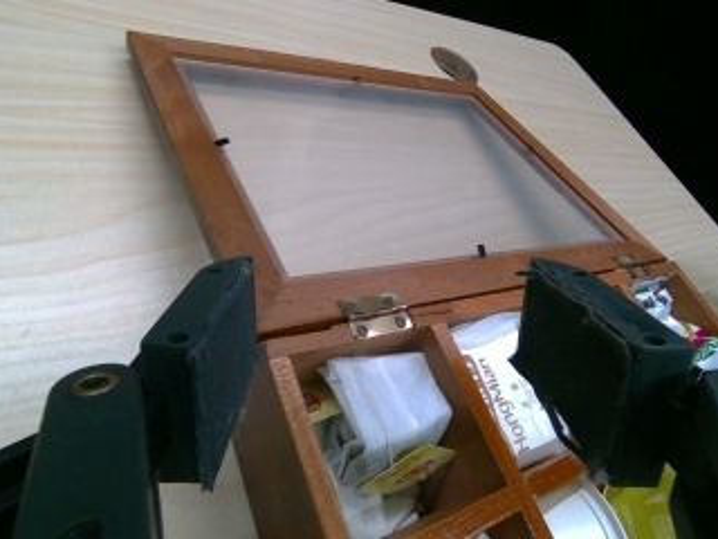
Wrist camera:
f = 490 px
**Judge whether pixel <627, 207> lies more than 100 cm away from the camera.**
No

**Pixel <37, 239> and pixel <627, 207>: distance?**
My estimate is 43.3 cm.

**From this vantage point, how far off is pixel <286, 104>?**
28.0 cm from the camera.

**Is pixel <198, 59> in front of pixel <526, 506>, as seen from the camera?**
No

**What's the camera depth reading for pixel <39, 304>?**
Looks like 16.6 cm.

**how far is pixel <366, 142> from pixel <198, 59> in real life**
Somewhere around 10.4 cm.

